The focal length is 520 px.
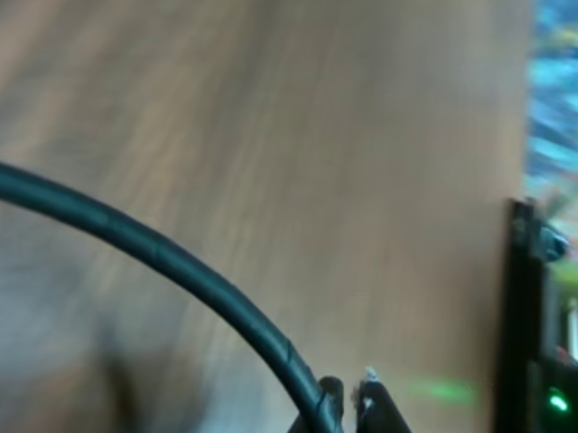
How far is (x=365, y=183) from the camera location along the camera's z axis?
160 millimetres

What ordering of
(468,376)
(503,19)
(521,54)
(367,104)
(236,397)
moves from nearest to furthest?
(236,397) < (367,104) < (468,376) < (503,19) < (521,54)

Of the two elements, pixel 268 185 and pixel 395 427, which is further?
pixel 268 185

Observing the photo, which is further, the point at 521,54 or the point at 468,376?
the point at 521,54

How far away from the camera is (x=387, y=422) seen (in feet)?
0.237

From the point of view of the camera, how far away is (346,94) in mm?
151

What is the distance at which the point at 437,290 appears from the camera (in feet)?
0.720

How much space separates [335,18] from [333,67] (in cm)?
1.5

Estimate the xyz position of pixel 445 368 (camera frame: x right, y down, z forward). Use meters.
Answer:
(0.070, 0.068, 0.225)

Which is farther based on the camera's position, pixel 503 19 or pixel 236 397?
pixel 503 19

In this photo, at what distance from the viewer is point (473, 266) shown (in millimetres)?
278

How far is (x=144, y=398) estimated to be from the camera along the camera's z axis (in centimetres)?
8.7

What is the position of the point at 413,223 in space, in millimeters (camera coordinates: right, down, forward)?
(48, 3, 196)

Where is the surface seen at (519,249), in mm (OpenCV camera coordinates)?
(169, 24, 361)

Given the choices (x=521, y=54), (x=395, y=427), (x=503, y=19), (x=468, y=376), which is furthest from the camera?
(x=521, y=54)

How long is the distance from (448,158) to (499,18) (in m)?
0.192

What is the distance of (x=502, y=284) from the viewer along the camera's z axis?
340 millimetres

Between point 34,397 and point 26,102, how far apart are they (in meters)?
0.039

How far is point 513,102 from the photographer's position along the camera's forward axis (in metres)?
0.406

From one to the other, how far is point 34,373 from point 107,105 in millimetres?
39

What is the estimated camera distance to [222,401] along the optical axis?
0.334 feet

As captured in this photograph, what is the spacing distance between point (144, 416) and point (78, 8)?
63mm

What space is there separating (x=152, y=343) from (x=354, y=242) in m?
0.078
